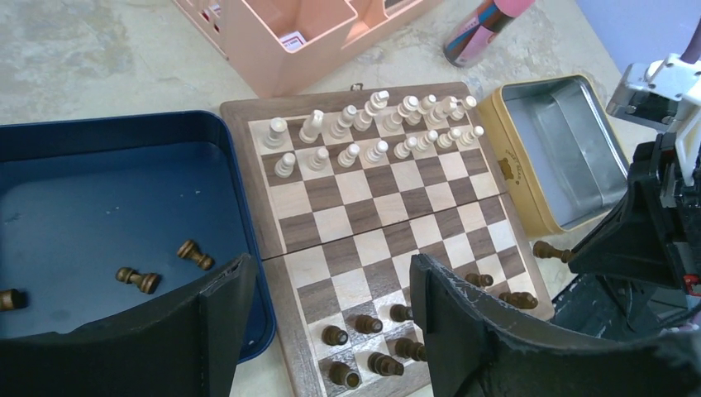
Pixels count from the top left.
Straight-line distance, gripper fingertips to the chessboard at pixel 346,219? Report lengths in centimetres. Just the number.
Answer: 17.3
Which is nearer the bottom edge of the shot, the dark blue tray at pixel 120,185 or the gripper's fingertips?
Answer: The gripper's fingertips.
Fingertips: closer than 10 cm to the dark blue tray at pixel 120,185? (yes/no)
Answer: No.
